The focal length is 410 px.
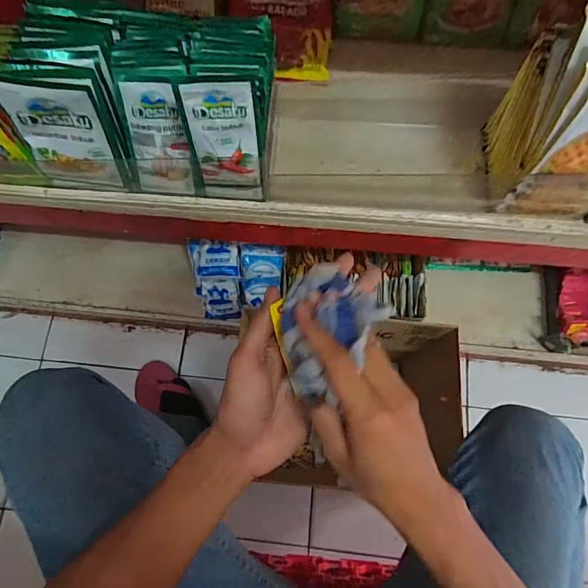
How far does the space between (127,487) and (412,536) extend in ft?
0.807

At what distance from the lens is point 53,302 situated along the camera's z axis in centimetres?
81.8

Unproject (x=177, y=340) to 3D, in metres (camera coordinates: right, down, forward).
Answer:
(-0.255, 0.104, 0.861)

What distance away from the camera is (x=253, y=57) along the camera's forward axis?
14.30 inches

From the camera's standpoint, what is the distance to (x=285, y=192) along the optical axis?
1.419 feet

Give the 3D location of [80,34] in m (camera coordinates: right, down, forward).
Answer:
(-0.182, -0.215, 0.356)

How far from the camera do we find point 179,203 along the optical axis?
419mm

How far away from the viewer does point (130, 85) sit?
14.12 inches

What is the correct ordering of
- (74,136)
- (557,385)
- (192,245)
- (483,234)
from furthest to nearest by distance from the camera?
1. (557,385)
2. (192,245)
3. (483,234)
4. (74,136)

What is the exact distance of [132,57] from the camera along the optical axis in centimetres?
36.2

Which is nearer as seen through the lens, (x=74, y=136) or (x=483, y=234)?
(x=74, y=136)

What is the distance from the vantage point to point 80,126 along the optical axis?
351mm

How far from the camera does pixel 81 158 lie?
379 mm

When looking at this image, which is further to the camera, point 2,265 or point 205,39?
point 2,265

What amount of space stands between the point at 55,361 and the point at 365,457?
788mm

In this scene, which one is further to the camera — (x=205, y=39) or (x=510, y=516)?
(x=510, y=516)

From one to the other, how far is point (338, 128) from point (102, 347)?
0.659m

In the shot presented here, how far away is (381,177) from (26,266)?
76.6 centimetres

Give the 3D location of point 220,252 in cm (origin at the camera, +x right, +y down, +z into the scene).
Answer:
(-13.9, -7.2, 75.9)

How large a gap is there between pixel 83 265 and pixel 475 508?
803 millimetres

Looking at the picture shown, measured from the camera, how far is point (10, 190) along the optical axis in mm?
423

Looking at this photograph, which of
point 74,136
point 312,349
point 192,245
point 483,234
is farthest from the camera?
point 192,245

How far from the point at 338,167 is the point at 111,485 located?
383mm
